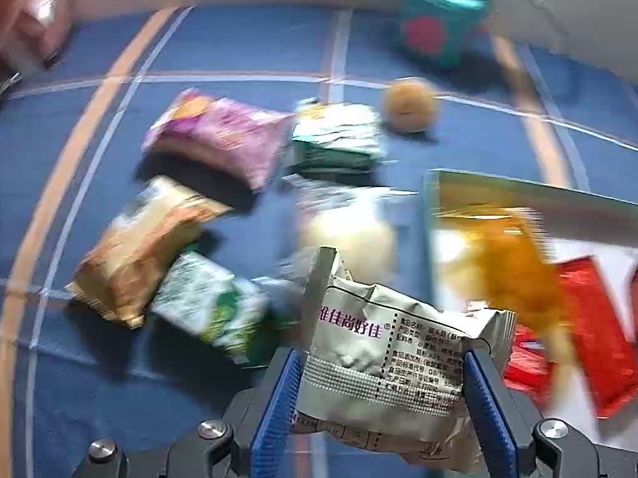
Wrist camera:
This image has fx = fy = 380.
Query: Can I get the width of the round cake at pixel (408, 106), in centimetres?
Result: 4 cm.
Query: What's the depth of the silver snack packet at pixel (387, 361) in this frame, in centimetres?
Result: 12 cm.
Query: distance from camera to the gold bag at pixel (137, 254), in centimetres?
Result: 21 cm.
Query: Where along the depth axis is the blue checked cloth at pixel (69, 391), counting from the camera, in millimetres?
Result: 188 mm.
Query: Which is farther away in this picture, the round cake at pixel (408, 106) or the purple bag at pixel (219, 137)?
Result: The round cake.
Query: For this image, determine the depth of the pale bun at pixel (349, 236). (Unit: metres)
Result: 0.23 m.
